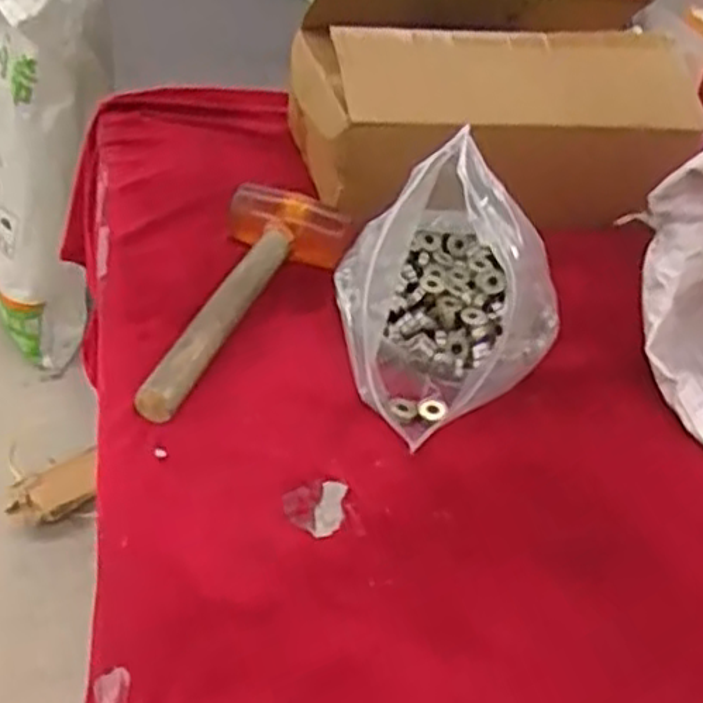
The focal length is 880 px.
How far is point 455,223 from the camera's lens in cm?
76.1

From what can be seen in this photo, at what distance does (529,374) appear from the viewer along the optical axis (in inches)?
26.41

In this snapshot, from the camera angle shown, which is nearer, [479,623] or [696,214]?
[479,623]

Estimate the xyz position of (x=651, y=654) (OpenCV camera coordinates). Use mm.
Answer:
(172, 174, 516)

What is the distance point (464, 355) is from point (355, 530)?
0.583ft

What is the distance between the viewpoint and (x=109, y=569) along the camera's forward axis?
49.4 centimetres

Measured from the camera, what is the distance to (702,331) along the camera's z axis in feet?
2.47

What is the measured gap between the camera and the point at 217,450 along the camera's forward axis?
0.58m

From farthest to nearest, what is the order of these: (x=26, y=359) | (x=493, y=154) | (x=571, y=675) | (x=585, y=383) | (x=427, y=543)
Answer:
(x=26, y=359)
(x=493, y=154)
(x=585, y=383)
(x=427, y=543)
(x=571, y=675)

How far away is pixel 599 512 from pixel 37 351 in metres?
1.38

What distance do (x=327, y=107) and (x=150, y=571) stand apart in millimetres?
498

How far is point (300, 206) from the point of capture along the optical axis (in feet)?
2.53

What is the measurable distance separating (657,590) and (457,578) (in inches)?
4.87

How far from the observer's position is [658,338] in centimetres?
70.9

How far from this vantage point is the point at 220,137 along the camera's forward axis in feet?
3.23

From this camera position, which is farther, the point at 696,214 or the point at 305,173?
the point at 305,173

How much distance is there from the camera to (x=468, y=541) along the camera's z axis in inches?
21.90

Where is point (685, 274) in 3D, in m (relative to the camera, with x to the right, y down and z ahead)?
(0.259, -0.060, 0.694)

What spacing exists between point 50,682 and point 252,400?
0.90 metres

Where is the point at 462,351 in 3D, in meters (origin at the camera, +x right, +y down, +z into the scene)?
(0.084, 0.000, 0.672)

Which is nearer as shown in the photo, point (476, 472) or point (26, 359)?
point (476, 472)

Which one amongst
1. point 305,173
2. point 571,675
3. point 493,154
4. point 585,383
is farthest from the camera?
point 305,173

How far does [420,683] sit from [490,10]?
70.9 centimetres
